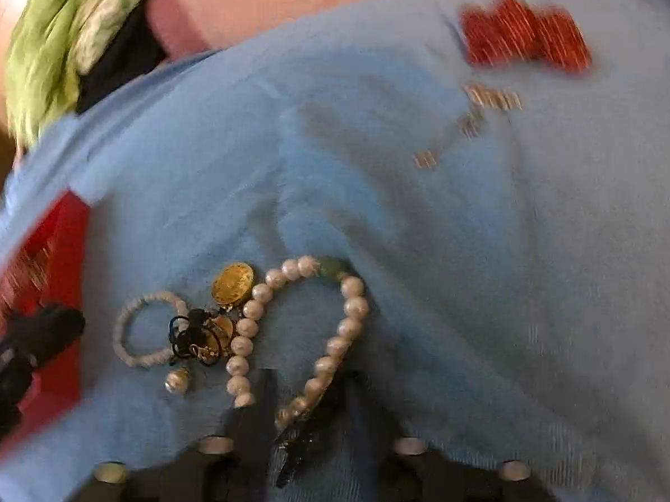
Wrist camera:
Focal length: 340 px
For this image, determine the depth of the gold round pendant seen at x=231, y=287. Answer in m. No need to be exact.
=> 0.17
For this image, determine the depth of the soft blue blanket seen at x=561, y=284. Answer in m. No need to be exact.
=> 0.11
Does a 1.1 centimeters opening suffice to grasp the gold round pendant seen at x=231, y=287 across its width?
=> No.
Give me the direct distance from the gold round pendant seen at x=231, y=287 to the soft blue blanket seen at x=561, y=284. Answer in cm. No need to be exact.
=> 15
